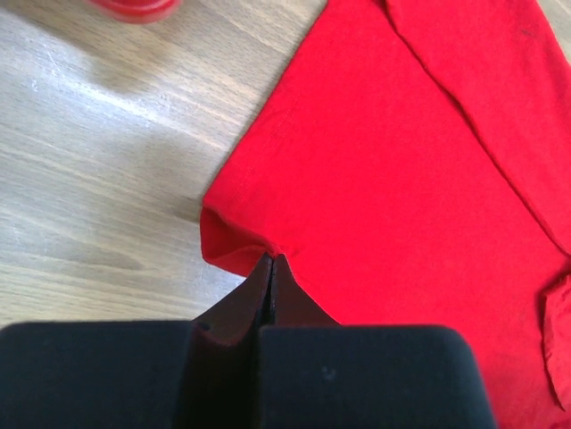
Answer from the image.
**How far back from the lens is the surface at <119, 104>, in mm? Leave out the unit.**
181

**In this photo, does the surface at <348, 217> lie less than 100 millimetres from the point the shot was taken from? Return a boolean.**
false

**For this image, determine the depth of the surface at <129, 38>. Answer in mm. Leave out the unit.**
177

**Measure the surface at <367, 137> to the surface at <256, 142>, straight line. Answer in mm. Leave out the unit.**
80

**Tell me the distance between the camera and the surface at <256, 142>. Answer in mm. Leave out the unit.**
210

